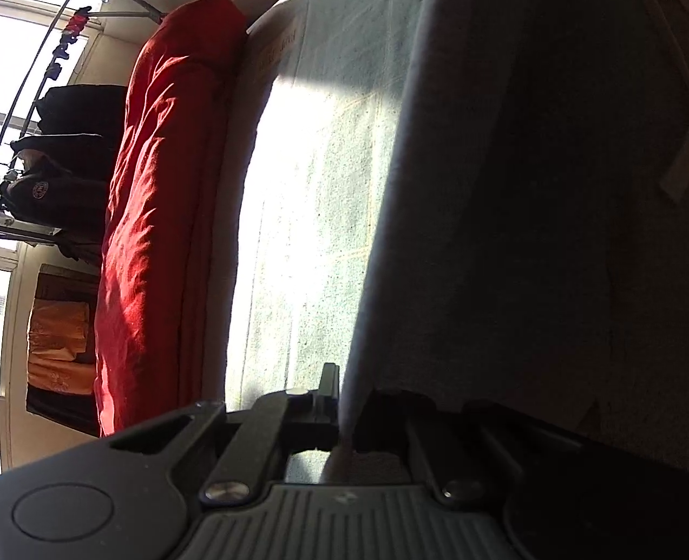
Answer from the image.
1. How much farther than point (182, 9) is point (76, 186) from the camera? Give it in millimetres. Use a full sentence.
From the viewpoint, point (76, 186) is farther than point (182, 9) by approximately 457 millimetres.
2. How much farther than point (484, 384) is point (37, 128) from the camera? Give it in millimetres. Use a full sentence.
From the viewpoint, point (37, 128) is farther than point (484, 384) by approximately 1392 millimetres.
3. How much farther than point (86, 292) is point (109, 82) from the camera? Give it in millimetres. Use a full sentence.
From the viewpoint, point (109, 82) is farther than point (86, 292) by approximately 522 millimetres.
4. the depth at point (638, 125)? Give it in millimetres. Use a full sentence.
Measured from the camera, point (638, 125) is 152 millimetres away.
